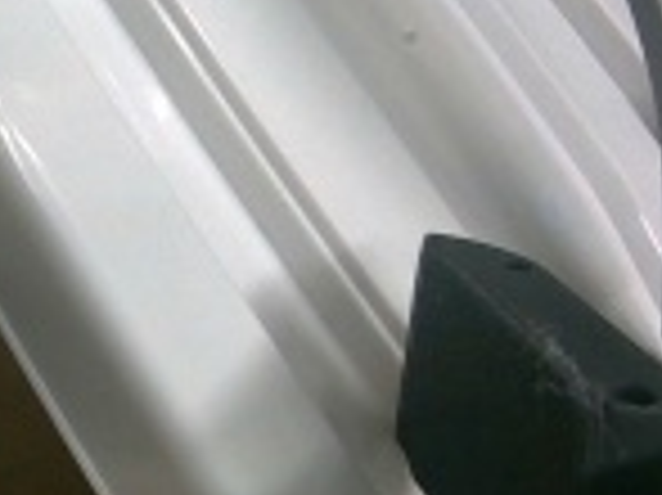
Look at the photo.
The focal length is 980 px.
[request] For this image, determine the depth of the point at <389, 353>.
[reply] 137 mm
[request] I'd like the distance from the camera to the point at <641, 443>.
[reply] 79 mm
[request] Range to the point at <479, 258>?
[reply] 103 mm
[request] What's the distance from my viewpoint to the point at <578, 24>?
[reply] 217 mm
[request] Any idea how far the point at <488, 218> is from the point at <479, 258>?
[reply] 81 mm
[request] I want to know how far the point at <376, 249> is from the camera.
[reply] 153 mm
